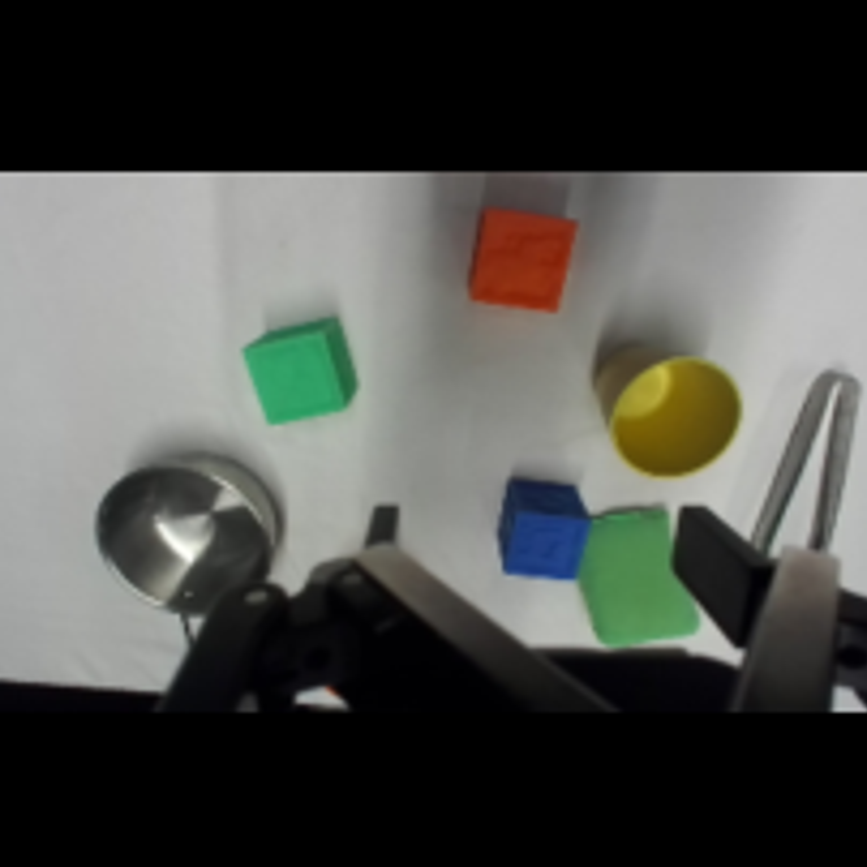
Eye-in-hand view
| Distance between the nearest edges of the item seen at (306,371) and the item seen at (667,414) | 7 inches |
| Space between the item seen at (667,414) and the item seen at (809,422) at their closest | 4 inches |
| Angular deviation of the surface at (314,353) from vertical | 87 degrees |
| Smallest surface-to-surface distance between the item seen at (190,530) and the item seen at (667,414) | 10 inches |
